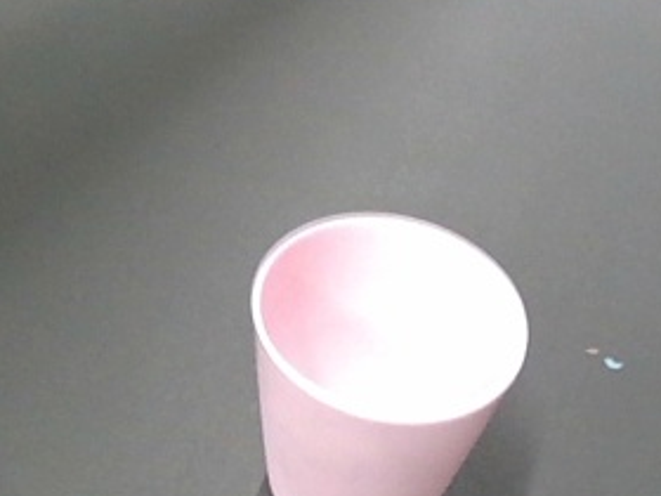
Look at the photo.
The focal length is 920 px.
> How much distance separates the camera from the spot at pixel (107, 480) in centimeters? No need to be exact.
29 cm.
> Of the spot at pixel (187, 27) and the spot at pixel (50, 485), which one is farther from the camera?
The spot at pixel (187, 27).
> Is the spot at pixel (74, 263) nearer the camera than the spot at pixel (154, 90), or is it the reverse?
The spot at pixel (74, 263).
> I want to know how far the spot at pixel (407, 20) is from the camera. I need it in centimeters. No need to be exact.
54 cm.
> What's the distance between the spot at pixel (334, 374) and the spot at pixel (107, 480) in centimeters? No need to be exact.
8 cm.
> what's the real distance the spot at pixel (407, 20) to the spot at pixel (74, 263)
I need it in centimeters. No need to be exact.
27 cm.
